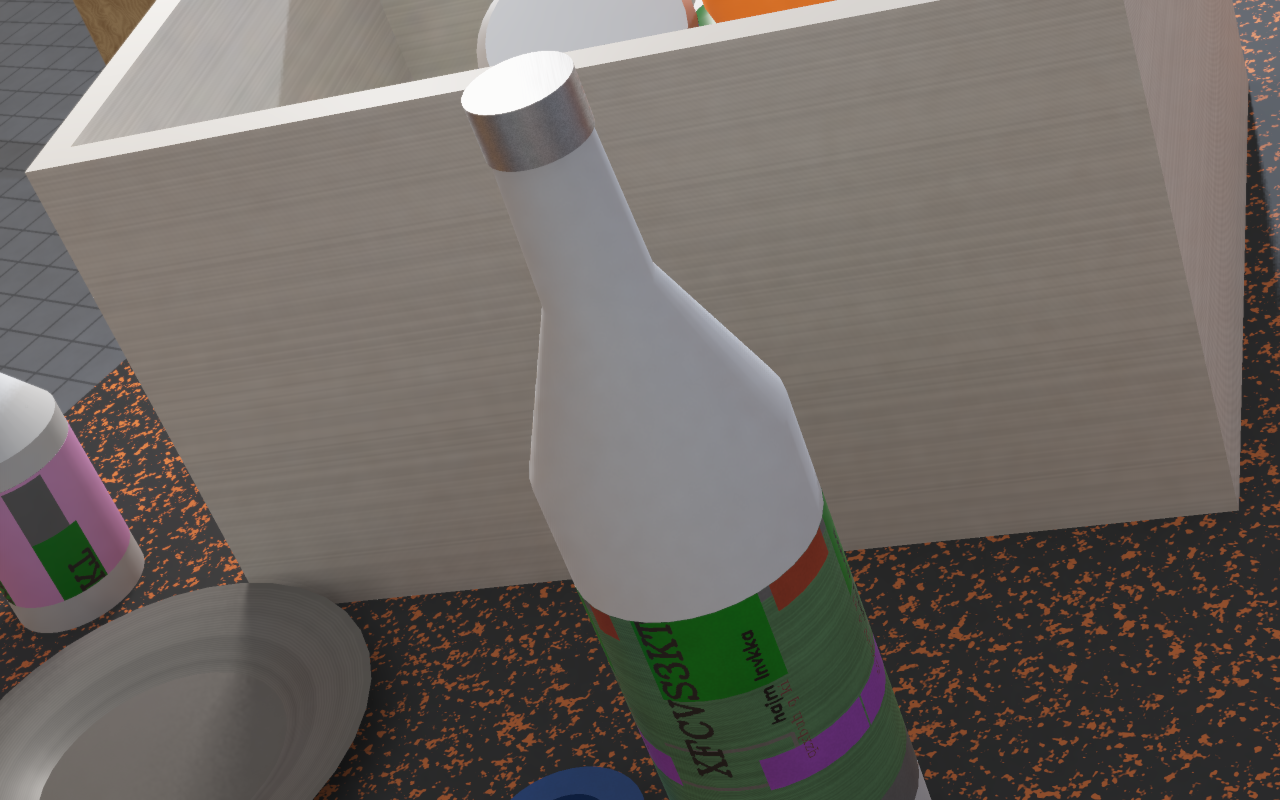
Q1. how far the bottle at <682, 489> from the spot at pixel <275, 549>
In millimetres, please. A rough figure will do.
A1. 369 mm.

Q2. how far the spot at pixel <366, 167> from the spot at pixel <666, 348>
In millimetres, please. A rough figure will do.
A2. 239 mm.

Q3. how far the spot at pixel <973, 297> from the spot at pixel <1244, 55>
In millimetres, please. A rough figure will do.
A3. 349 mm.

Q4. how far the spot at pixel <1202, 20> from the spot at pixel <1246, 15>
In millimetres, please. A rough figure will do.
A4. 207 mm.

